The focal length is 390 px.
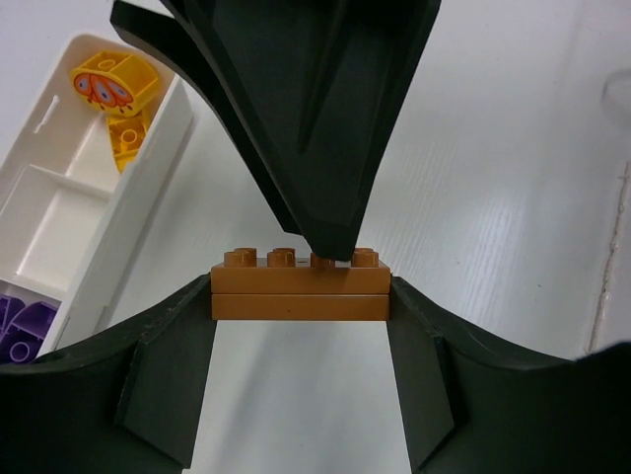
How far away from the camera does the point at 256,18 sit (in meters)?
0.100

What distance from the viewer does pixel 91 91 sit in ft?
1.024

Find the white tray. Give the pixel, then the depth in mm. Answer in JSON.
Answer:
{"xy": [123, 193], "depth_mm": 277}

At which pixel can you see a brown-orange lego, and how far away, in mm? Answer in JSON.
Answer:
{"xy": [301, 286], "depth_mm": 136}

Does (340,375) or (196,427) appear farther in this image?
(340,375)

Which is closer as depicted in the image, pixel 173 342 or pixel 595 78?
pixel 173 342

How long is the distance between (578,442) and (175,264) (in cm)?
31.8

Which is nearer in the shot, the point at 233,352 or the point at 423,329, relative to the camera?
the point at 423,329

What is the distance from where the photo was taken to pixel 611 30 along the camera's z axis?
0.381 m

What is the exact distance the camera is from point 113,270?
304 mm

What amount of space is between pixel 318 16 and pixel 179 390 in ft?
0.359

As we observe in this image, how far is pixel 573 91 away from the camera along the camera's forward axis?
1.199 feet

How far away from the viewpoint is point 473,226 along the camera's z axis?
335 mm

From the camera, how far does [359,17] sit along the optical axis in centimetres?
10.6

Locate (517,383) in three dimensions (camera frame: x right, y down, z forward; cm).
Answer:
(2.6, 1.9, 5.1)

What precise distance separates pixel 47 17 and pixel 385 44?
1.385 ft

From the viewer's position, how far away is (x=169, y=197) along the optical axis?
33.7 centimetres

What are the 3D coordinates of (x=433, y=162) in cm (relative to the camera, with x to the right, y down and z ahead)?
(10.3, -6.8, 34.8)

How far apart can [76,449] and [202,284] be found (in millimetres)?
70
